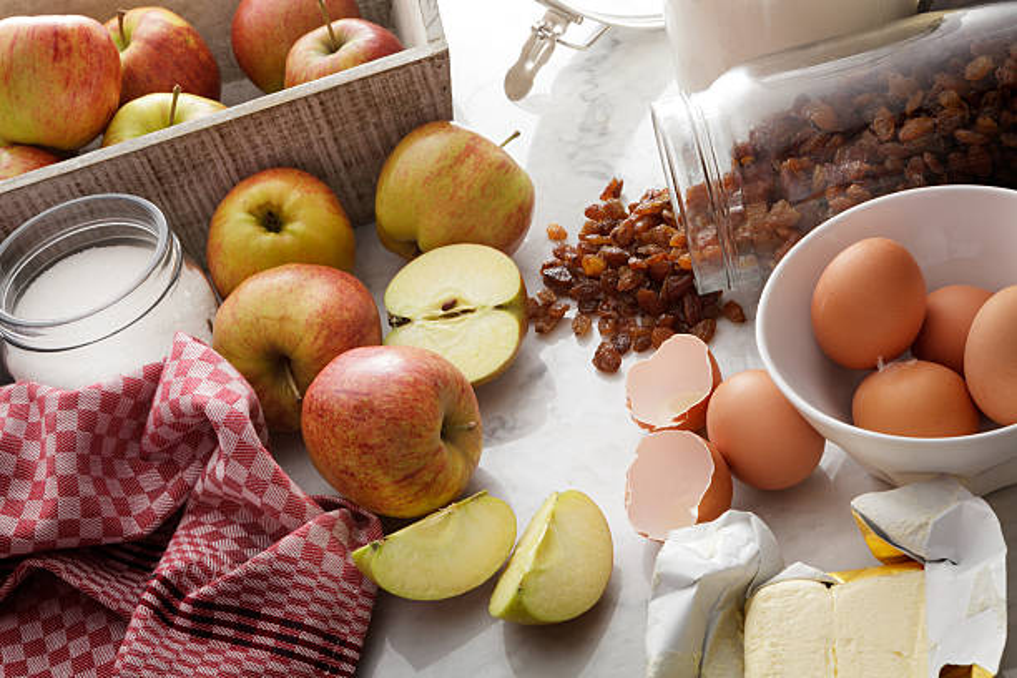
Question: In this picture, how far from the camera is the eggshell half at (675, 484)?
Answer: approx. 63.1 cm

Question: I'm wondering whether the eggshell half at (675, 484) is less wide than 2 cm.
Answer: nope

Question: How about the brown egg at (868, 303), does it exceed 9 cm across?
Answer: nope

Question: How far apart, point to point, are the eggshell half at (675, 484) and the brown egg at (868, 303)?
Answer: approx. 11.1 cm

